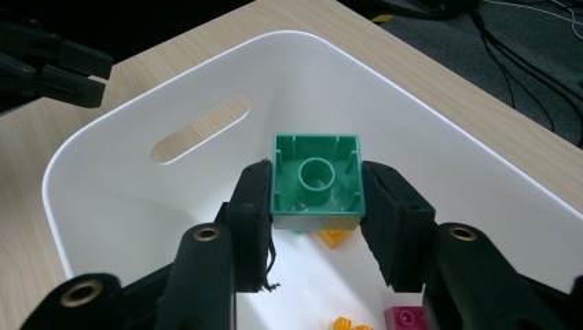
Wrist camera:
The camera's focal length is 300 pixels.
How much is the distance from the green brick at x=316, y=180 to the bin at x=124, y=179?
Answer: 5.9 in
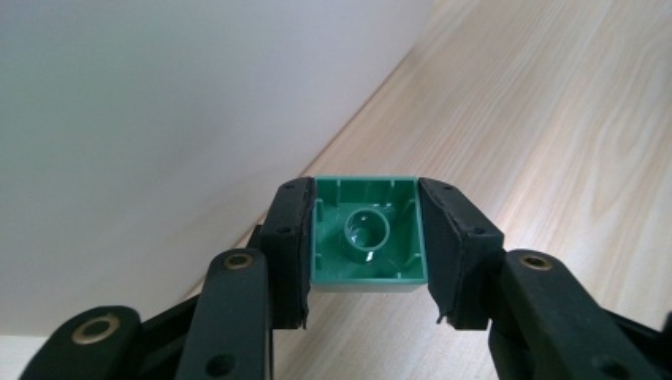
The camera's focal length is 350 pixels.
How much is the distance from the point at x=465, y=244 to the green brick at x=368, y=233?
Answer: 1.3 in
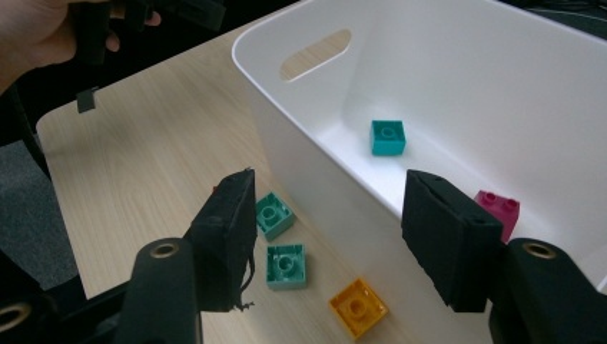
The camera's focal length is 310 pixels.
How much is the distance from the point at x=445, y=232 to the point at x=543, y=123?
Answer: 9.0 in
